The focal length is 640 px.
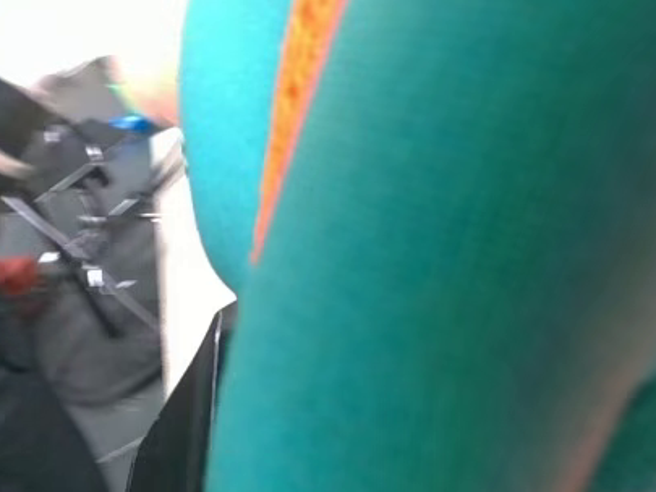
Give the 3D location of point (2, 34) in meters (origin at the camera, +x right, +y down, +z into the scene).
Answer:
(-0.196, -0.128, 0.368)

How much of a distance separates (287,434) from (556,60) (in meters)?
0.04

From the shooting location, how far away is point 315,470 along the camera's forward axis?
2.11 inches

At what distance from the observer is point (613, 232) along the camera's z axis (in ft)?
0.19

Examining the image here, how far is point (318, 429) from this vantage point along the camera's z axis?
5.4 centimetres

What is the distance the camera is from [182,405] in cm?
7.1

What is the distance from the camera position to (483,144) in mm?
55

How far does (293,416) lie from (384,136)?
0.03 meters

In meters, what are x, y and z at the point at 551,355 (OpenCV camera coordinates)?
(0.019, 0.010, 0.058)

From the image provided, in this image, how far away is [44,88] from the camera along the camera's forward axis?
1.250 feet

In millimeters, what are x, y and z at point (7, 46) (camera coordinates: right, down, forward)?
(-193, -121, 369)

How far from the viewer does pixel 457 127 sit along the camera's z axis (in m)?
0.06

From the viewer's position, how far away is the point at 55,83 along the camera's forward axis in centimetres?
38.3

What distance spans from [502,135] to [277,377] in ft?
0.09

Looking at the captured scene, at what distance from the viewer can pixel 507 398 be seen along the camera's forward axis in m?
0.06

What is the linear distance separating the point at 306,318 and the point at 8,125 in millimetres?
382

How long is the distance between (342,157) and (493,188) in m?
0.01
